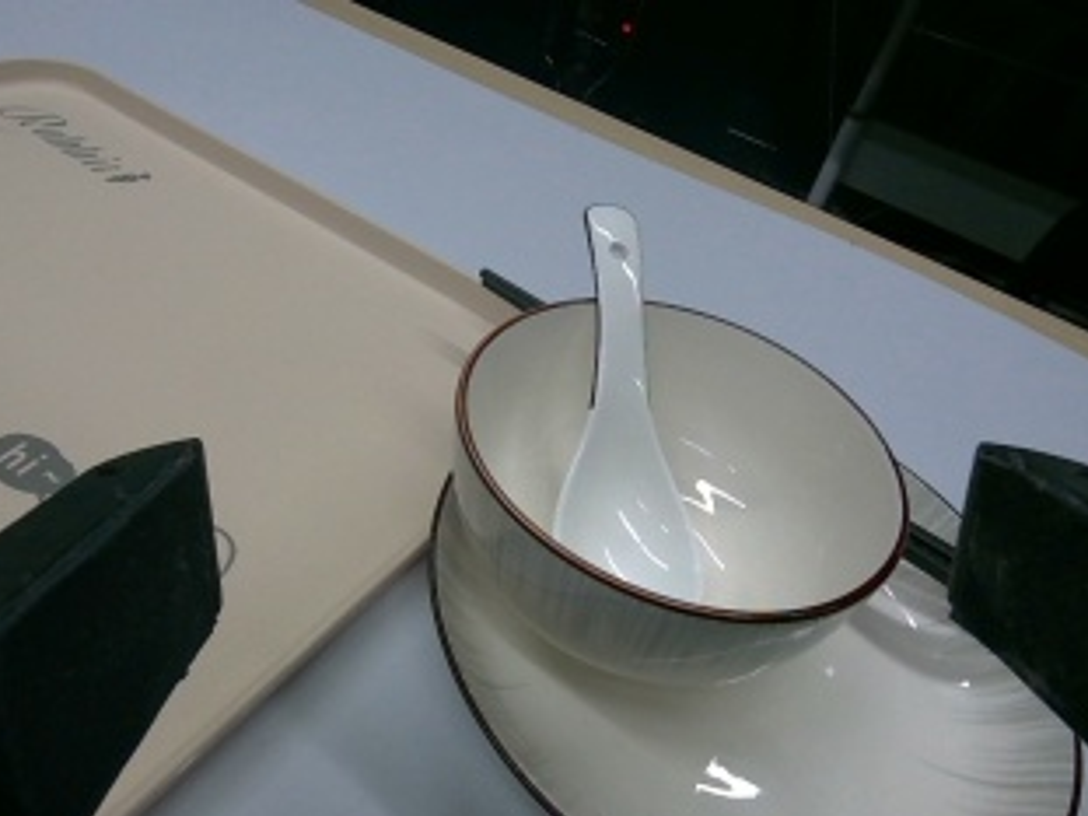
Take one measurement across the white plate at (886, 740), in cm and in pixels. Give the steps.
Physical span ≈ 16.5 cm
Edge pixels: (448, 655), (1074, 749)
Span in the image = √((1074 − 448)² + (749 − 655)²) = 633 px
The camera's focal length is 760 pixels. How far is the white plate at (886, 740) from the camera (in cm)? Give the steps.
Depth = focal length × physical span / span in the image = 760 × 16.5 / 633 = 19.8 cm
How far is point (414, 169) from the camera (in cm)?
43.2
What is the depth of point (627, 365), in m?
0.225
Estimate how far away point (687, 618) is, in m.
0.151
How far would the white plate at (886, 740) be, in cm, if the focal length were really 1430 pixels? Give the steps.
Depth = focal length × physical span / span in the image = 1430 × 16.5 / 633 = 37.3 cm
